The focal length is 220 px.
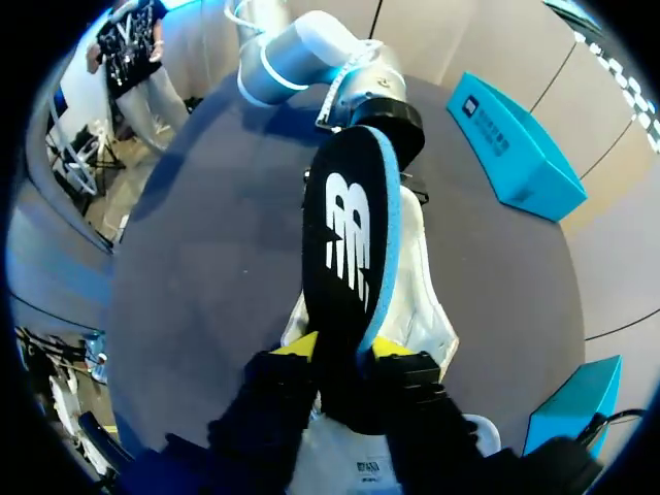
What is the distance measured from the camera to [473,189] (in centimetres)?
33.6

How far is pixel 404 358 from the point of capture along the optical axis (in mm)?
81

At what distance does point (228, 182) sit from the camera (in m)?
0.254

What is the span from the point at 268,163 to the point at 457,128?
46.4 cm

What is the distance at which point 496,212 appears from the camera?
0.325 m

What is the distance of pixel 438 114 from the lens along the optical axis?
44.1 cm

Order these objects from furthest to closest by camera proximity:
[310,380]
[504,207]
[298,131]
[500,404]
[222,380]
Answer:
1. [504,207]
2. [298,131]
3. [500,404]
4. [222,380]
5. [310,380]

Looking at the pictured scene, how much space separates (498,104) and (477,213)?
0.879 feet

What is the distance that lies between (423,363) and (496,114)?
0.499 metres

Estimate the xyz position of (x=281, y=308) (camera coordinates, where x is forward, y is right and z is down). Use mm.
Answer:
(206, -64, 55)

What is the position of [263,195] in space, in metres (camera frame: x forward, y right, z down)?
(0.254, -0.102, -0.073)

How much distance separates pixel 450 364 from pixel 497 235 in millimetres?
230

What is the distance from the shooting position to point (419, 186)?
8.47 inches

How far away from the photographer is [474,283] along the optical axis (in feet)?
0.844

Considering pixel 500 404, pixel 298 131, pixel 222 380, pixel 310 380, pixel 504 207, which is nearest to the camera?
pixel 310 380

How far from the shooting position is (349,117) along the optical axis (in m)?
0.220

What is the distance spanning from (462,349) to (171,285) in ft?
1.156

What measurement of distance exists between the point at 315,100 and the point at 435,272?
1.309ft

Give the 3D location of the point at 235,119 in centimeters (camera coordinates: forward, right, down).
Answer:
(31.1, -20.3, -25.1)

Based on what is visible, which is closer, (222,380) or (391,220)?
(391,220)

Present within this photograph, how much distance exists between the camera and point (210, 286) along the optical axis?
0.656ft

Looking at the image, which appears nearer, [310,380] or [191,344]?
[310,380]

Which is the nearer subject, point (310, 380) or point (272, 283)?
point (310, 380)
